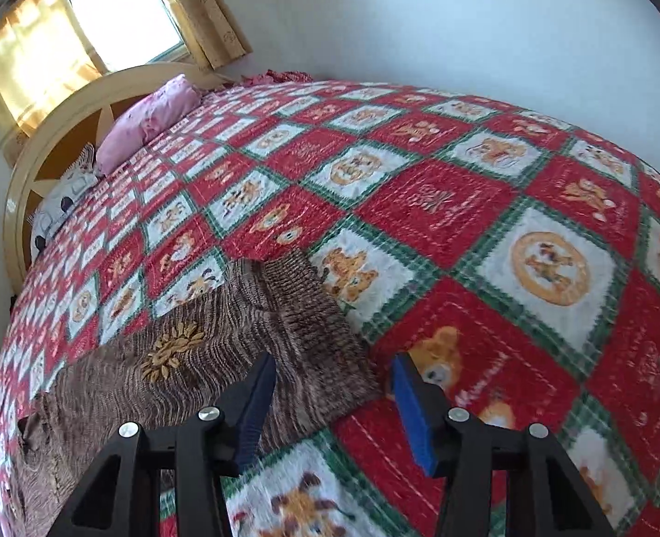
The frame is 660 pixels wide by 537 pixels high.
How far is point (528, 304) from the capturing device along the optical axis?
0.11m

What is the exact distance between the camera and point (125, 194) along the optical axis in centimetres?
52.5

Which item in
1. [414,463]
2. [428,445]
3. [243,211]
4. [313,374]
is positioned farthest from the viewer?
[243,211]

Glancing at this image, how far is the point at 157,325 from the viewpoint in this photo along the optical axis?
19.2cm

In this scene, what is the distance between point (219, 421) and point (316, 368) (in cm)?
6.2

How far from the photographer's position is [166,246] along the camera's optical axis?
291mm

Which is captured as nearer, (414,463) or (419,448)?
(419,448)

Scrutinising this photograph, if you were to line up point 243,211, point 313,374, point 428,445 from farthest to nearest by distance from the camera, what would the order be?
point 243,211, point 313,374, point 428,445

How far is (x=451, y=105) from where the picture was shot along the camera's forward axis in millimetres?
306

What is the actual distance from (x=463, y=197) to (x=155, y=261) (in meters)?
0.31

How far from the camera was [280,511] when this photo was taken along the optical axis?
0.09m

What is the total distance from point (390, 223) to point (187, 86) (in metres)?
1.23

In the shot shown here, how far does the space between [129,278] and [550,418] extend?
39.7 centimetres

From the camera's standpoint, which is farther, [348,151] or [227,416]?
[348,151]

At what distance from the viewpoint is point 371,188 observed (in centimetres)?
22.0

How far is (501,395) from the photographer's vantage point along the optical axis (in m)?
0.09

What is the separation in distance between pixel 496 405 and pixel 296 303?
0.11m

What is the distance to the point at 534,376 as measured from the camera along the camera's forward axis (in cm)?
9.3

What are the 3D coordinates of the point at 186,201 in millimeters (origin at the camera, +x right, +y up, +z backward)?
(-198, 95, -350)

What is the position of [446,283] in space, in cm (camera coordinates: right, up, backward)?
(6.1, -0.7, -13.9)

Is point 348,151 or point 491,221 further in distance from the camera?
point 348,151

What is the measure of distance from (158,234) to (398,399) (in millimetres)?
354

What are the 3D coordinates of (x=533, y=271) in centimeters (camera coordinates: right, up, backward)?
(11.0, 0.0, -12.4)
